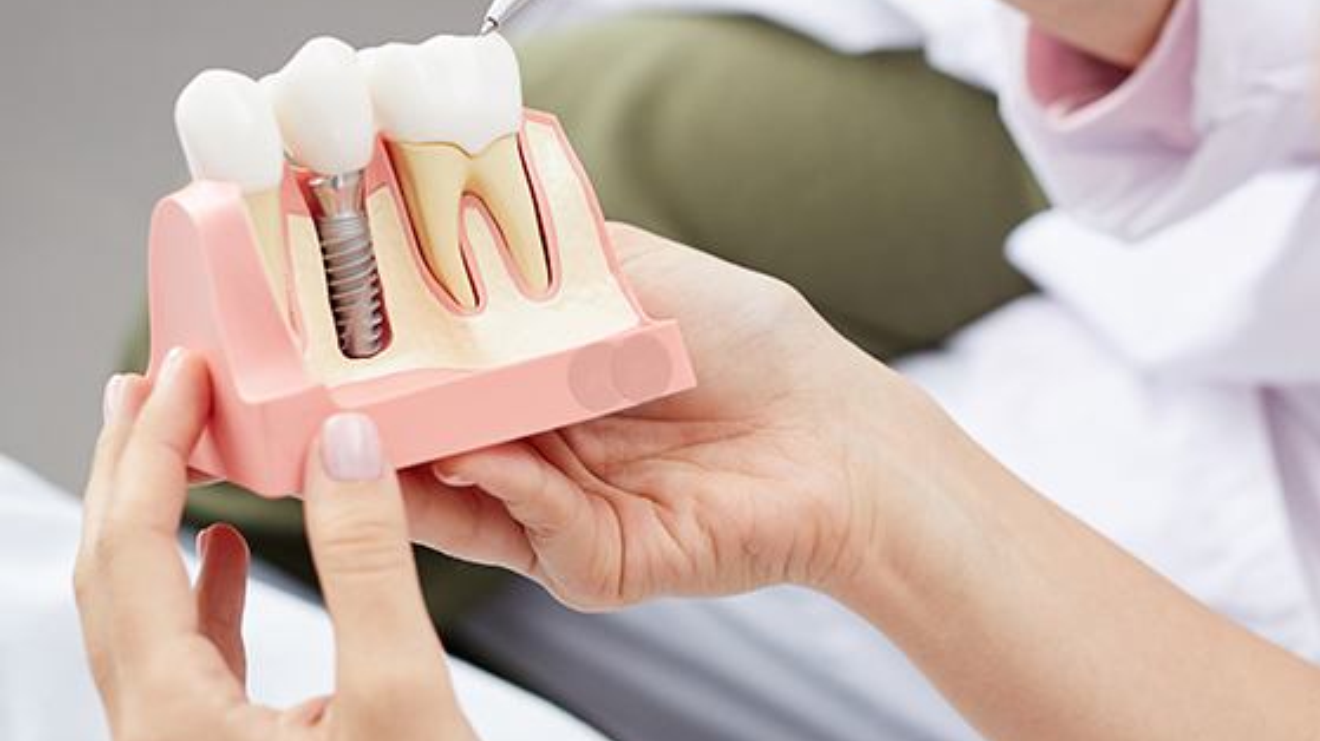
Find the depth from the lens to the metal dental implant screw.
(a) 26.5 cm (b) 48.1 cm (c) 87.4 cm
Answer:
c
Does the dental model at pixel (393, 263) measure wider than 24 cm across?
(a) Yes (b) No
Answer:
b
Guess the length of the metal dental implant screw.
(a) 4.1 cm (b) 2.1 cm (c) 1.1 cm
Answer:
a
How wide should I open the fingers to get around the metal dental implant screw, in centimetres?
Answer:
1.2 cm
